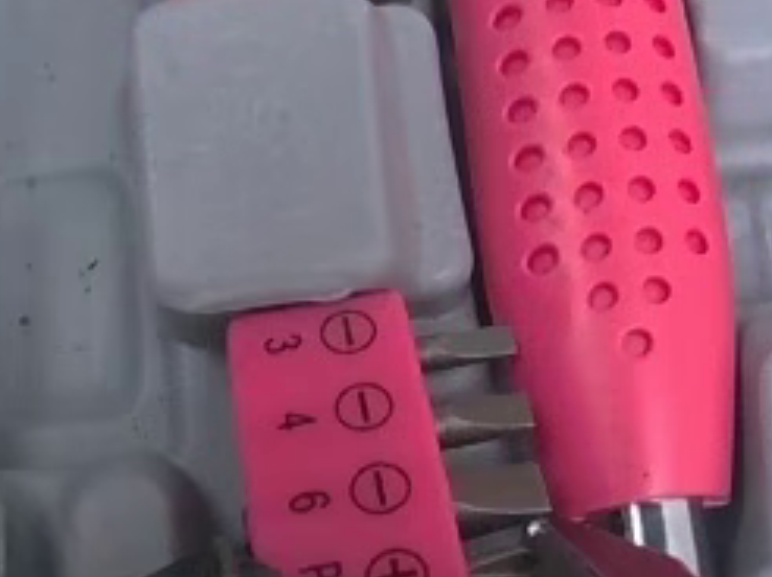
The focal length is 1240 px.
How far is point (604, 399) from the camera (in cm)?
10.4
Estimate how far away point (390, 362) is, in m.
0.11
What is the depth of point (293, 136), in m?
0.11
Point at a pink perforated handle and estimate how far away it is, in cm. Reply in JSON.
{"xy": [591, 139], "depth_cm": 10.6}
